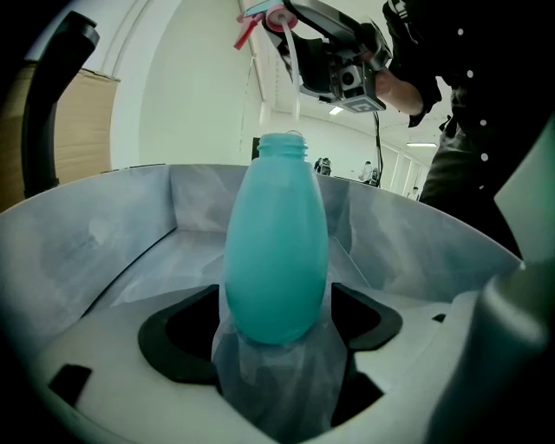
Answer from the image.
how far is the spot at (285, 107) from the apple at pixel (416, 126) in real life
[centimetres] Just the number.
Not visible.
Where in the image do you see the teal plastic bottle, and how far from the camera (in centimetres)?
(276, 261), 7.1 cm
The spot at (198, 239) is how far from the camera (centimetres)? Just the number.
22.7
